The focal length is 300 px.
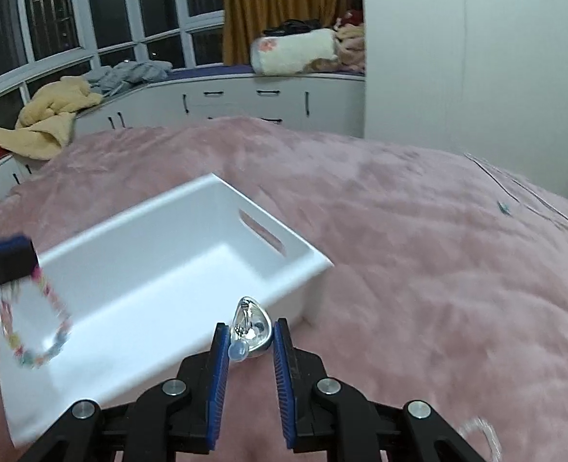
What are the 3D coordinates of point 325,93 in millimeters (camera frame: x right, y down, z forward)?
(228, -713, 1420)

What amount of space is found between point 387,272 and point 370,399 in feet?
0.55

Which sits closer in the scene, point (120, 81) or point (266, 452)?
point (266, 452)

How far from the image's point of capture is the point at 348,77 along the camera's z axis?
4.349 feet

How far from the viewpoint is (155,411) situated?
6.1 centimetres

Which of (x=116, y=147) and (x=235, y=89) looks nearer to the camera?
(x=116, y=147)

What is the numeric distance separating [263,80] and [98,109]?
98.0 cm

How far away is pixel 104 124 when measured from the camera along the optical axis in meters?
1.47

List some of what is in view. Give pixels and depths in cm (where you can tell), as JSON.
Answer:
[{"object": "clear bead bracelet", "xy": [482, 436]}, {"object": "silver drop-shaped earring", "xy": [249, 327], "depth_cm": 11.9}, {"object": "white box", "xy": [300, 273], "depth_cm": 23.2}]

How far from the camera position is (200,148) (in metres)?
0.56

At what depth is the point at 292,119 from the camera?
5.168 ft

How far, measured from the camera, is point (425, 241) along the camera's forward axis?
15.72 inches

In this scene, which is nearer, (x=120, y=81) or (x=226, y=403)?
(x=226, y=403)

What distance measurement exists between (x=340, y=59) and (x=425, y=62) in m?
0.52

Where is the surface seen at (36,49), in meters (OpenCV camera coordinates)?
(-1.693, -1.372, 1.248)

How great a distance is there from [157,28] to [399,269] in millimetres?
2828

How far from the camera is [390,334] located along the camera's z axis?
0.29m

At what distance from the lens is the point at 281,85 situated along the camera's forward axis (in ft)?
4.85
